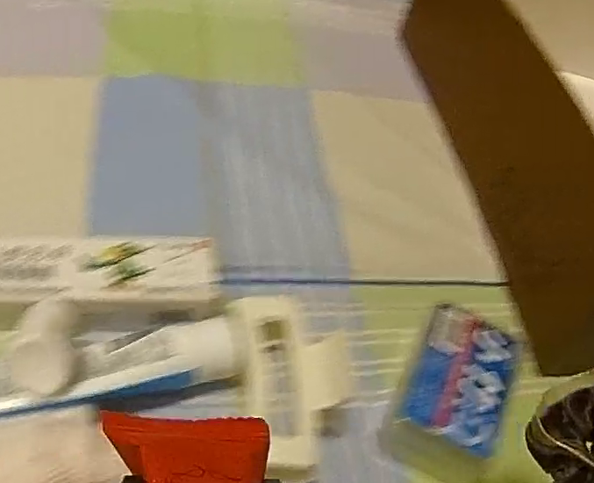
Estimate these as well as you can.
pixel (274, 114) camera depth (inches)	17.4
true distance pixel (89, 98) to pixel (43, 99) (inches)	1.2
farther target (pixel (198, 245), pixel (89, 98))	pixel (89, 98)
straight-line distance pixel (302, 417) to pixel (274, 114) (inches)	9.3
farther object (pixel (43, 99) | pixel (503, 392))	pixel (43, 99)
estimated depth of pixel (309, 157) (inches)	16.6
